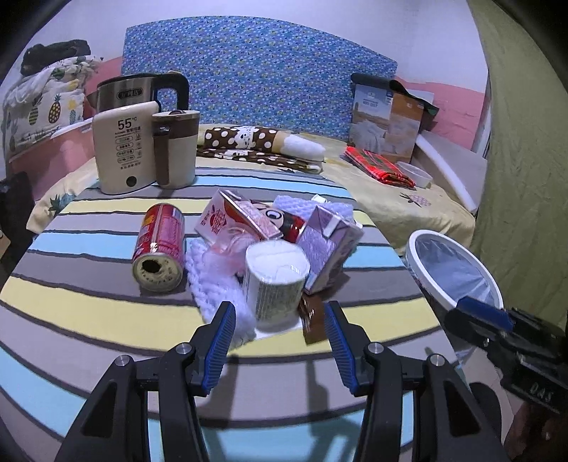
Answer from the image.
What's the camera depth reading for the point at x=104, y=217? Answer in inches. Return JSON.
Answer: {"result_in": 9.9}
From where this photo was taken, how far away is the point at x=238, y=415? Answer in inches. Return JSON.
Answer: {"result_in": 4.6}
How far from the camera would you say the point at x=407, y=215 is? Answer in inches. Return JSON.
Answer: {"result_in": 26.5}
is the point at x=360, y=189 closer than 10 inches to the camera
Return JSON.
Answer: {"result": false}
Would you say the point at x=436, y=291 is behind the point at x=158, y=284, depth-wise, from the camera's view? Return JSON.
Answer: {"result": true}
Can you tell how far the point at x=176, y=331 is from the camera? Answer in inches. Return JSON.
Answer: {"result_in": 6.2}
